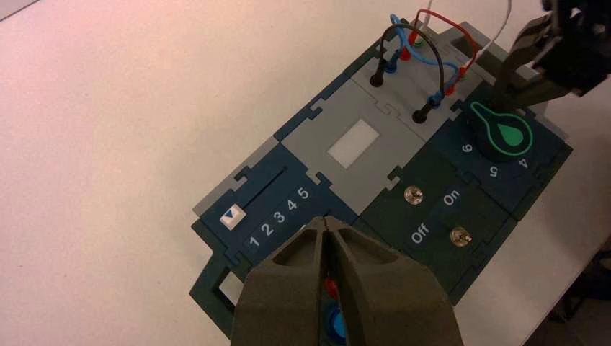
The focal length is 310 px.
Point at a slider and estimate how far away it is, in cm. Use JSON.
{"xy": [233, 216], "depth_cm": 27.2}
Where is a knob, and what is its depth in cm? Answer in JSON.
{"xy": [508, 135], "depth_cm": 28.5}
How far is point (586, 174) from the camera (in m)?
0.392
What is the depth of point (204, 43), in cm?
42.7
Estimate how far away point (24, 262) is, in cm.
34.3
